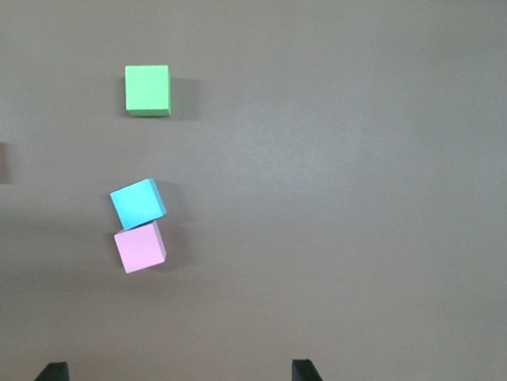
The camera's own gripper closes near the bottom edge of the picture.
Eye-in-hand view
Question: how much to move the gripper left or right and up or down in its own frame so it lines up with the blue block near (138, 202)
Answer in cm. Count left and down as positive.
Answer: [+8.5, -5.1]

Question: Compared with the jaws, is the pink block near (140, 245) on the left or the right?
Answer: left

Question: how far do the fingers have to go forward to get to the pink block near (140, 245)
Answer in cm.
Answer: 39.0

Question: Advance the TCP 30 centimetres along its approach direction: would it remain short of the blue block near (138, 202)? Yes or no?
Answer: Yes.

